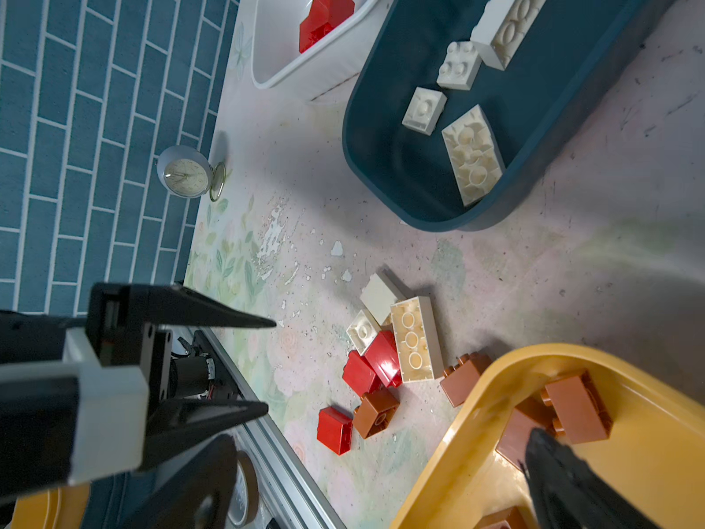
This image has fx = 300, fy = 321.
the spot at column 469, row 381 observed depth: 19.9 cm
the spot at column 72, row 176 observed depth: 60.8 cm
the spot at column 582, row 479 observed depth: 6.6 cm
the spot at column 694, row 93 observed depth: 15.6 cm
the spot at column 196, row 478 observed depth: 7.8 cm
